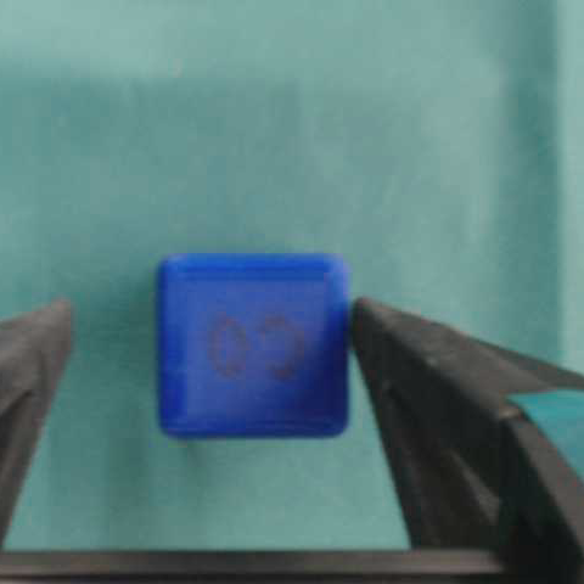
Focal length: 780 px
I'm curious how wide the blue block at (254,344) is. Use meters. 0.038 m
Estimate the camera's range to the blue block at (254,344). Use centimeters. 15.3 cm
